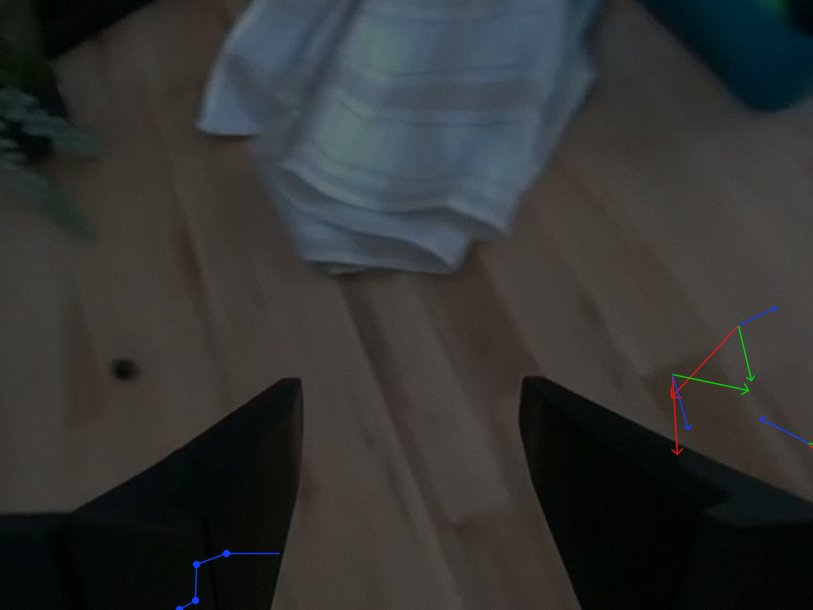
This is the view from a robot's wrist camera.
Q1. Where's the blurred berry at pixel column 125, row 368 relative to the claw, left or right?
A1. Hmm, left.

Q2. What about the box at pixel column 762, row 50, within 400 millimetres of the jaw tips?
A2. Yes.

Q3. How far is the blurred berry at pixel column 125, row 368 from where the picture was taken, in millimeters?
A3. Roughly 371 millimetres from the viewpoint.

